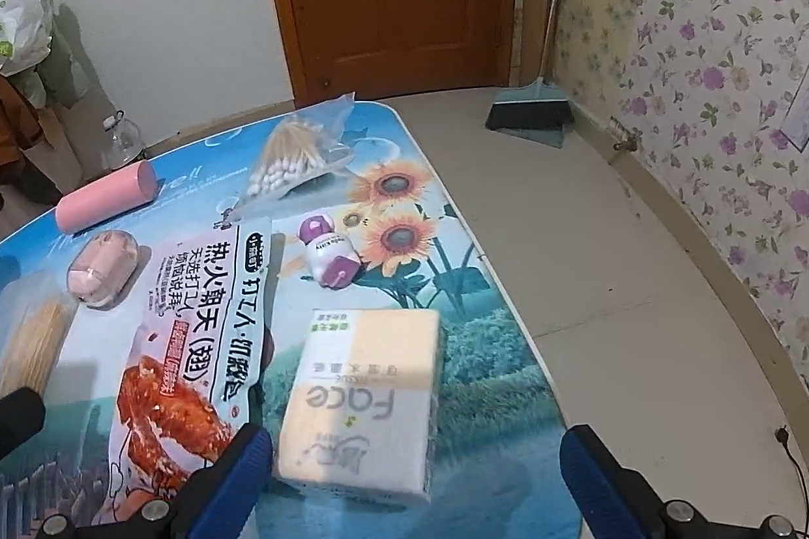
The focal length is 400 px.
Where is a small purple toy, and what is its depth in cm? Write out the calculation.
Location: (332, 255)
Opposite edges: (307, 262), (349, 240)
Apparent size = sqrt((349 - 307)**2 + (262 - 240)**2) = 47 px
True size ~ 2.1 cm
Depth = focal length * true size / apparent size = 400 * 2.1 / 47 = 17.9 cm
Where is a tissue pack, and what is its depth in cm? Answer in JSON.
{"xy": [356, 432], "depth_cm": 11.2}
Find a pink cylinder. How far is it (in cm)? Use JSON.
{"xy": [128, 188], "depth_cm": 21.4}
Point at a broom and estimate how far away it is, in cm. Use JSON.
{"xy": [538, 105], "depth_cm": 116.2}
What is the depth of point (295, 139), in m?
0.225
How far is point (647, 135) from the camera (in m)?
0.952
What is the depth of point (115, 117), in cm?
101.7
